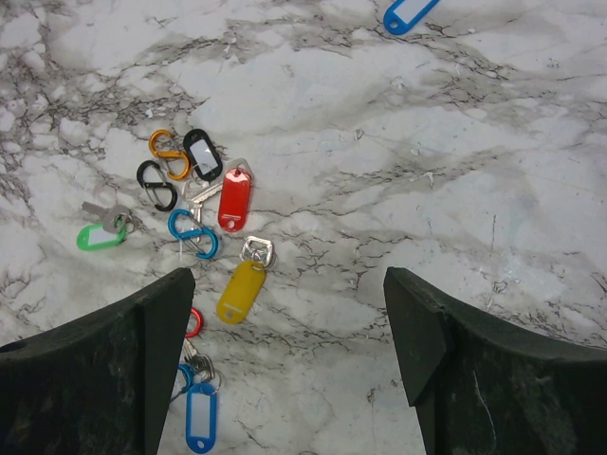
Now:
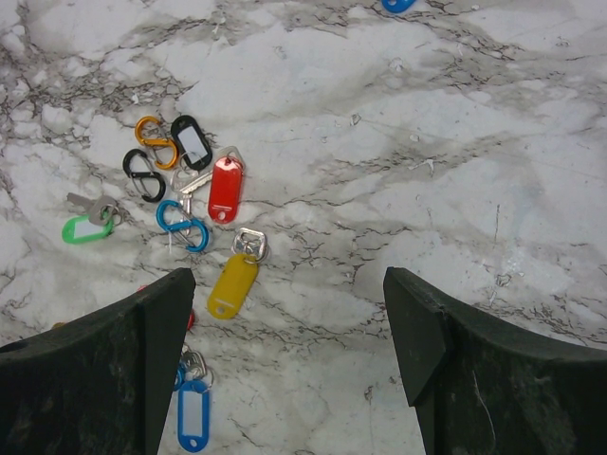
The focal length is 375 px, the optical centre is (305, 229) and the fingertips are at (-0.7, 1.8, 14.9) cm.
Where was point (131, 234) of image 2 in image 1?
[143, 242]
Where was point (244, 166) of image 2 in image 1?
[253, 177]
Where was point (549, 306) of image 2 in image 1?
[544, 312]
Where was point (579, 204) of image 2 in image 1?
[571, 215]
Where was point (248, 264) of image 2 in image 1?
[256, 271]
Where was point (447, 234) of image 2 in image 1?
[446, 243]
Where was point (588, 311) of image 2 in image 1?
[581, 317]
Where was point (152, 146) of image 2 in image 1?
[165, 158]
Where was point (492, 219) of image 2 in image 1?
[489, 229]
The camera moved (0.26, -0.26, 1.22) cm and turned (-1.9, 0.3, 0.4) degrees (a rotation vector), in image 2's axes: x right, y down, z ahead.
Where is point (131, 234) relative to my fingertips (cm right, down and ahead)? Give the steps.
In image 1: (143, 242)
Lens distortion: small
With the camera's turn undone = (143, 242) rotated by (1.9, -0.3, -0.4) degrees = (141, 231)
Disparity in x = 141 - 131 = 10 px
Pixels from centre = 141 - 305 = -164 px
Depth = (focal length * move right - pixels from centre * move ahead) / disparity = (375 * 0.26 - (-164) * 1.22) / 10 = (97.5 - (-200.08)) / 10 = 297.58 / 10 = 29.8 cm
Right of the camera = (x - centre x) * depth / focal length = (131 - 305) * 29.8 / 375 = -13.8 cm
Down from the camera = (y - centre y) * depth / focal length = (234 - 229) * 29.8 / 375 = 0.4 cm
Offset = (right, down, depth) - fingertips = (-13.8, 0.4, 29.8) - (-0.7, 1.8, 14.9) = (-13.1, -1.4, 14.9) cm
Between the fingers? no
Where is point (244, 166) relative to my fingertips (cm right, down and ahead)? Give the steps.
In image 1: (253, 177)
Lens distortion: small
With the camera's turn undone = (253, 177) rotated by (1.9, -0.3, -0.4) degrees = (250, 165)
Disparity in x = 250 - 244 = 6 px, too small to triangulate
Depth by eye ~ 27.1 cm
Right of the camera = (x - centre x) * depth / focal length = (244 - 305) * 27.1 / 375 = -4.4 cm
Down from the camera = (y - centre y) * depth / focal length = (166 - 229) * 27.1 / 375 = -4.6 cm
Offset = (right, down, depth) - fingertips = (-4.4, -4.6, 27.1) - (-0.7, 1.8, 14.9) = (-3.7, -6.4, 12.2) cm
Between the fingers? no
